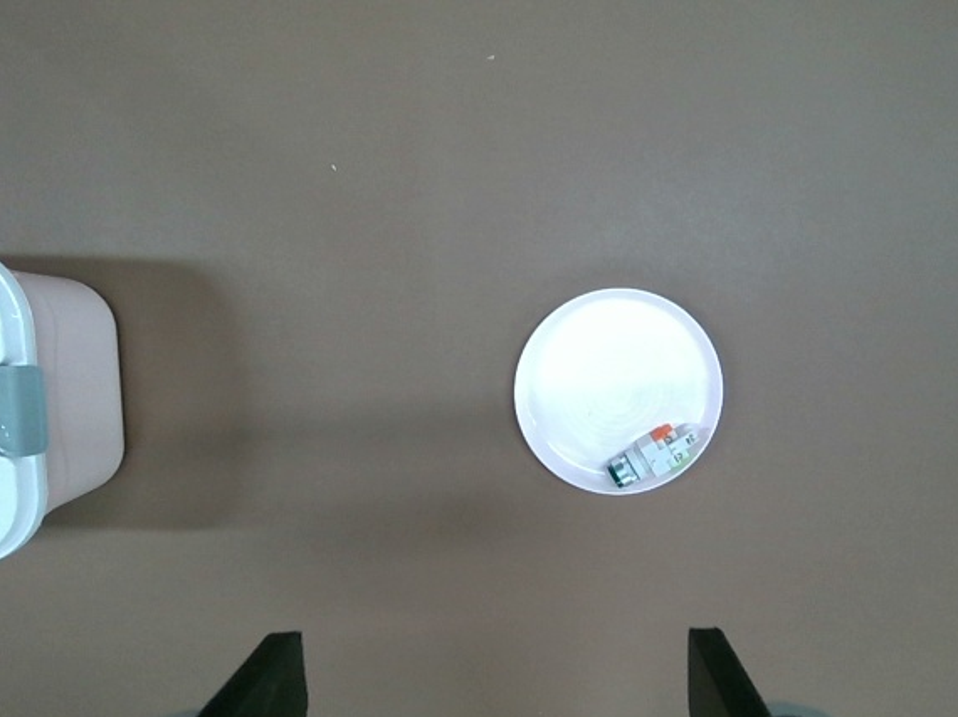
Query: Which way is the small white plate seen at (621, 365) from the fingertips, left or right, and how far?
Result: It comes to 8.8cm to the right.
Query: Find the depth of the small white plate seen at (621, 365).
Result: I'd say 58.8cm.
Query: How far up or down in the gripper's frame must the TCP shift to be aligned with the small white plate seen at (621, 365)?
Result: It's 4.6cm up.
